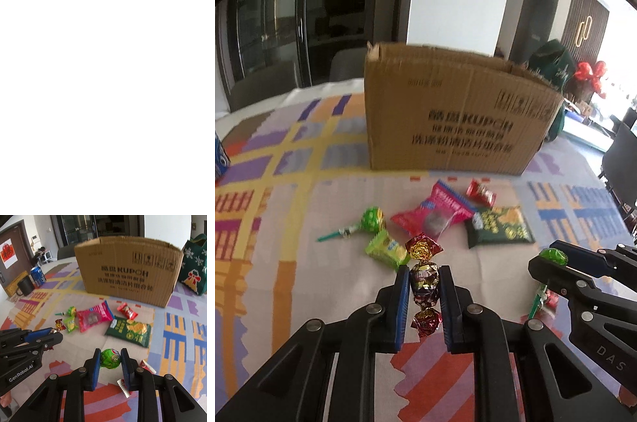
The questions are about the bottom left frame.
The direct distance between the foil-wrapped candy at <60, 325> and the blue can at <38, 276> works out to 41.6 cm.
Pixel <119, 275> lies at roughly 19.9 cm from the camera.
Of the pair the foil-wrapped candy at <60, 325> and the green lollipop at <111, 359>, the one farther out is the foil-wrapped candy.
